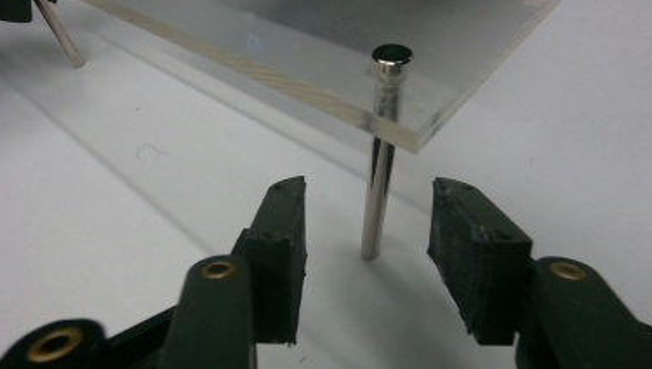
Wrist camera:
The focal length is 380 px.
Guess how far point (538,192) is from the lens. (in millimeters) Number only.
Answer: 125
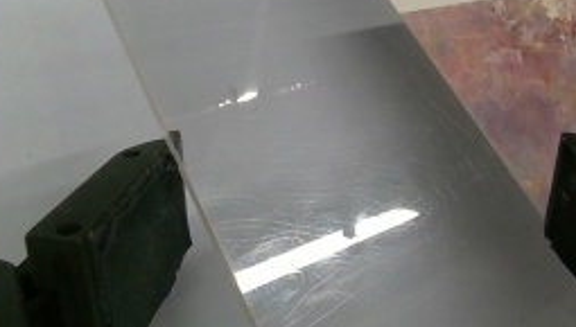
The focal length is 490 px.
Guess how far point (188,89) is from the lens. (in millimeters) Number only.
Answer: 130
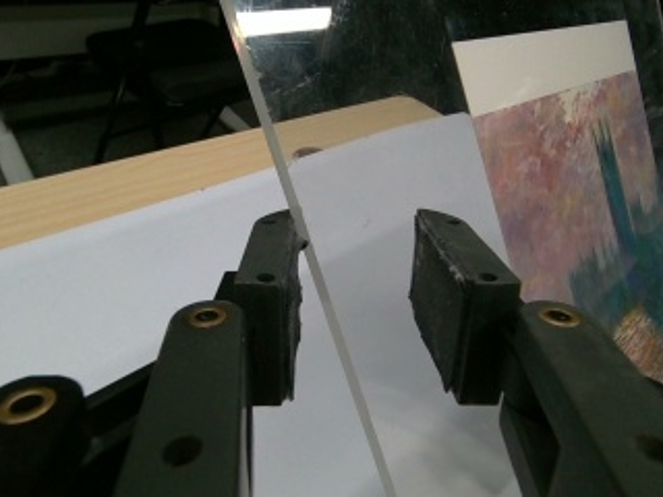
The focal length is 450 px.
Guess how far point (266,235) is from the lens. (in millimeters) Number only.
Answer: 99
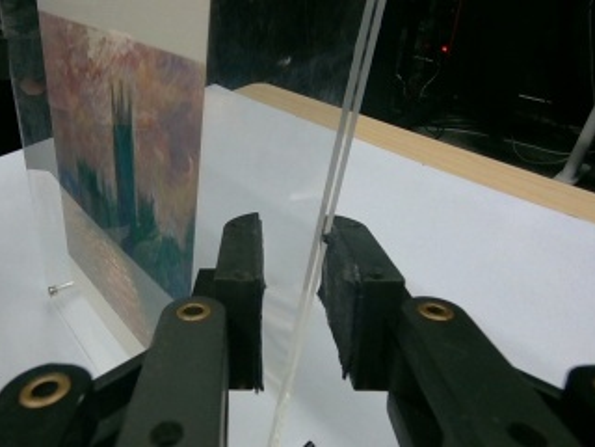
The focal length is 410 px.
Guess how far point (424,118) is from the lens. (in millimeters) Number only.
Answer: 1991
